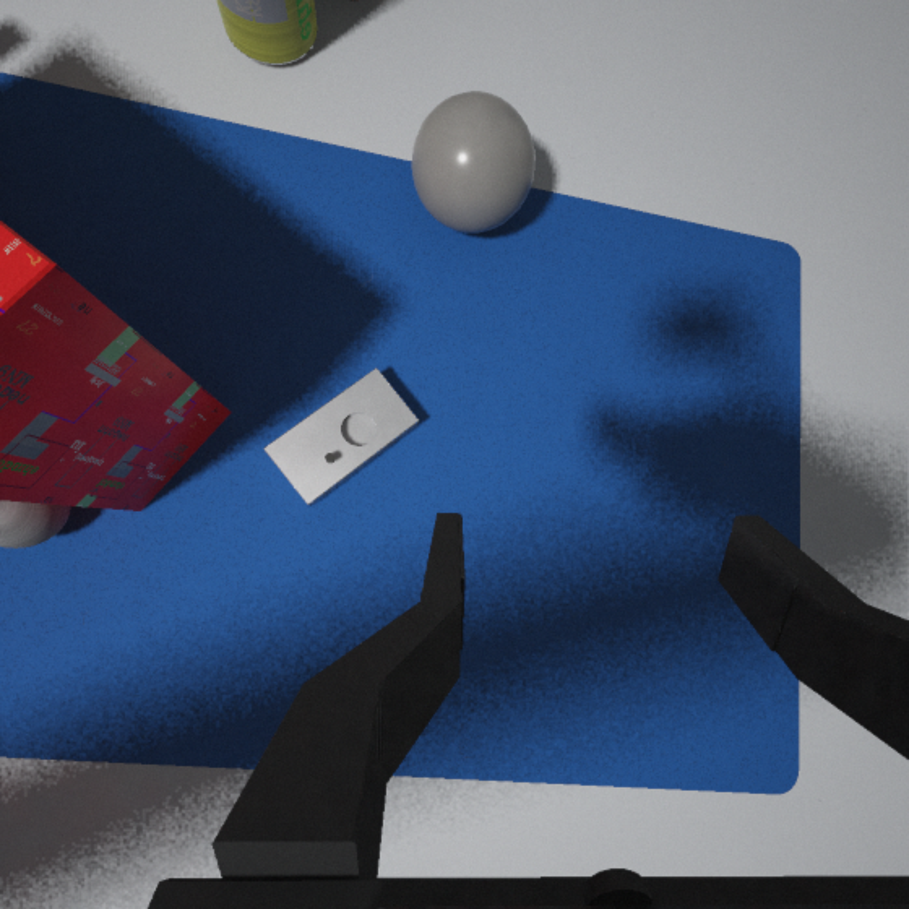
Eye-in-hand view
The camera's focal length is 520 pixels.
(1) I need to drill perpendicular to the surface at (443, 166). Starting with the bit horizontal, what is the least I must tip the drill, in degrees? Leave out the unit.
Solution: 38
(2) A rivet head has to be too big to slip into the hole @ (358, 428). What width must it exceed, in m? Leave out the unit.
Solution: 0.018
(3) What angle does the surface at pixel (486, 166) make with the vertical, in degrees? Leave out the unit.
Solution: 53
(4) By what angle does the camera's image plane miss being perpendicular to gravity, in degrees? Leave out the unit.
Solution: 12
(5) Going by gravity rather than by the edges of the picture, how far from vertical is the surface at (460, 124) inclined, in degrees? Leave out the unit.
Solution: 67
